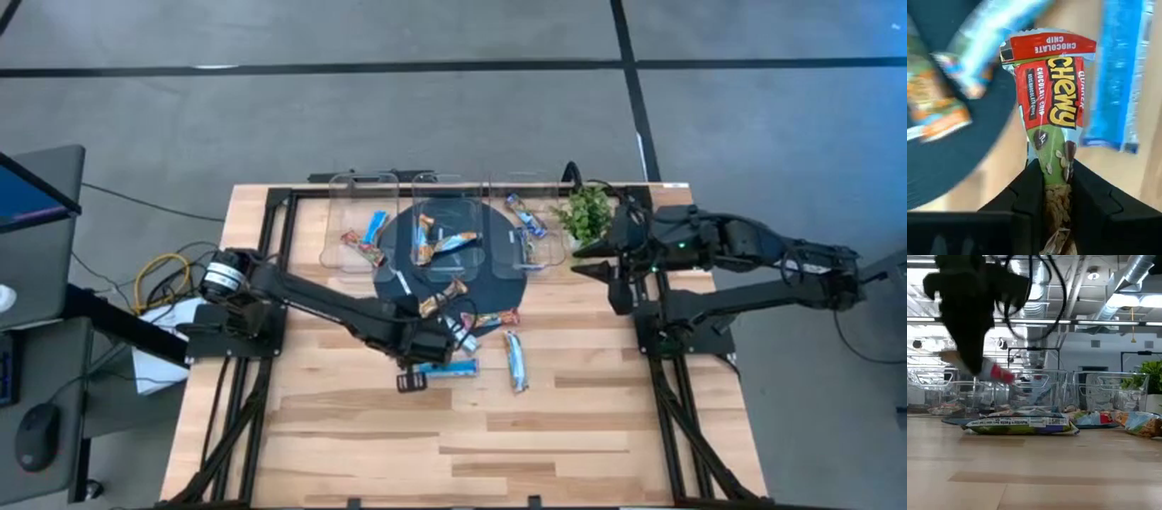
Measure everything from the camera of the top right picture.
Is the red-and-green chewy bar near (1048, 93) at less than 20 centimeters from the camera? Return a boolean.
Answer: true
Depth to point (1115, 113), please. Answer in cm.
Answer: ~16.4 centimeters
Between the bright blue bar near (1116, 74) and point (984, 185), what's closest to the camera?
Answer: the bright blue bar near (1116, 74)
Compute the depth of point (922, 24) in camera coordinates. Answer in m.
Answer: ~0.187 meters
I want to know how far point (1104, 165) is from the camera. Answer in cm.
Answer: ~18.7 centimeters
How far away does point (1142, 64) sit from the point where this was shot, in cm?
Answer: ~17.0 centimeters
